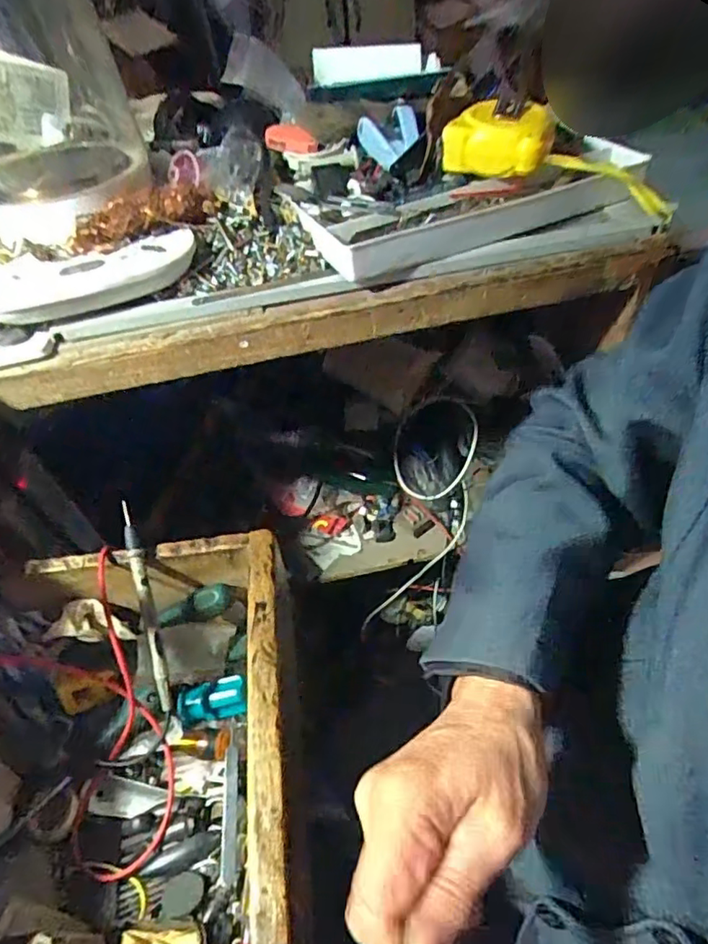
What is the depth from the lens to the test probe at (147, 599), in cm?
40.7
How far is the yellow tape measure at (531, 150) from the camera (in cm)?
46.0
